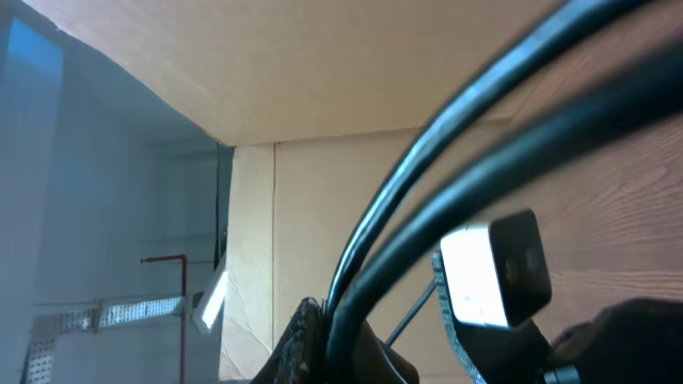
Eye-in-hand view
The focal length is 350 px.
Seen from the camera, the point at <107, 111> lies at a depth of 3.4 m.
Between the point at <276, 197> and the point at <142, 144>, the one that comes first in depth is the point at <276, 197>.
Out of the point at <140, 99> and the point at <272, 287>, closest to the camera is the point at <272, 287>.
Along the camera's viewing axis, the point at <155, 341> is 3.8 m out.
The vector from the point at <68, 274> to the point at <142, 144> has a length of 1.5 m.
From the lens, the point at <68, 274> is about 3.1 m away.
